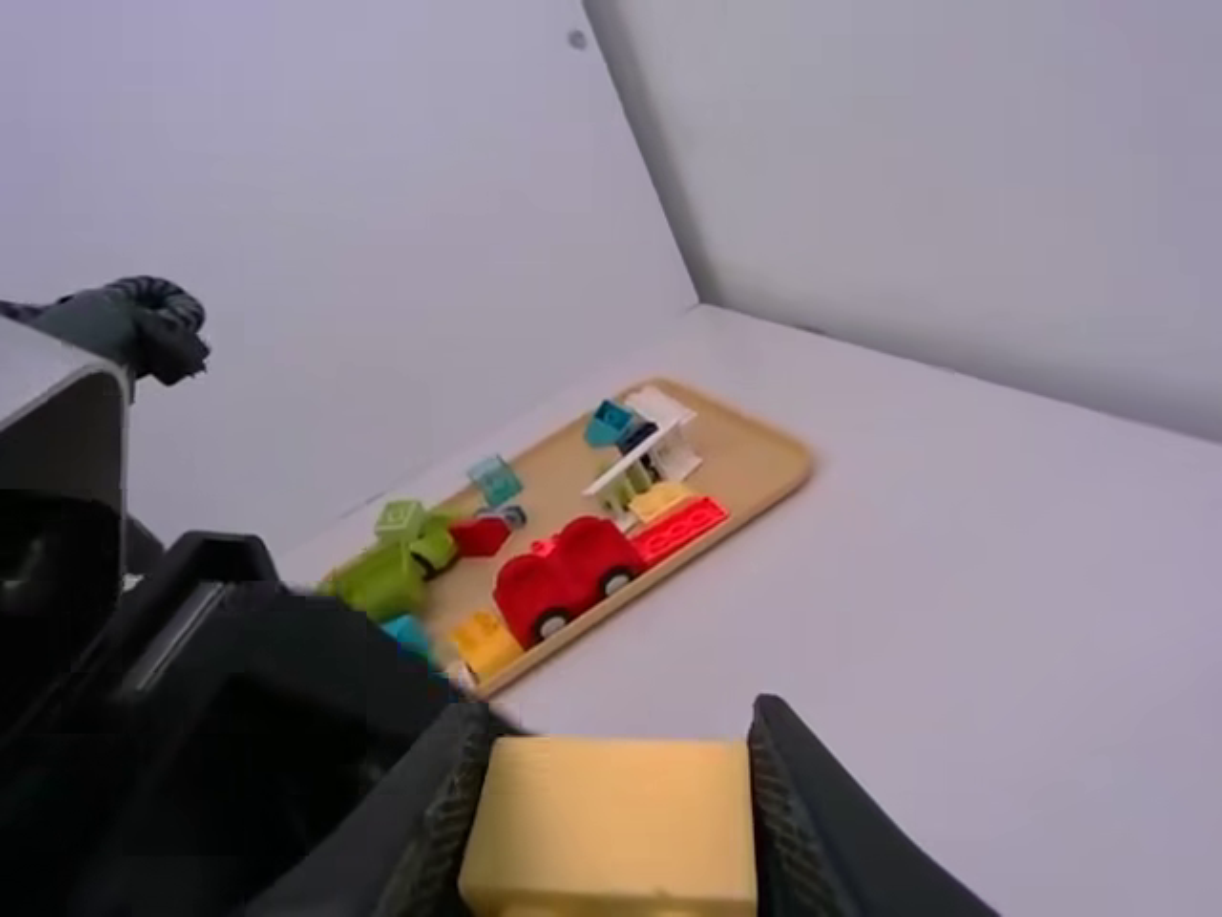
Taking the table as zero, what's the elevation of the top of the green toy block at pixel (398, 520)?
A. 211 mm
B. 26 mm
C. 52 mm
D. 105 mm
C. 52 mm
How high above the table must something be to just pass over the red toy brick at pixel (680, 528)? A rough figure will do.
16 mm
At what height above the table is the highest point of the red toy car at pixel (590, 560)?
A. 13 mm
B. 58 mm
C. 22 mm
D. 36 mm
D. 36 mm
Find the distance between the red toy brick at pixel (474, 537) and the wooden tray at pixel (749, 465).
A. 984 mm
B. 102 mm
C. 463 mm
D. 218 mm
D. 218 mm
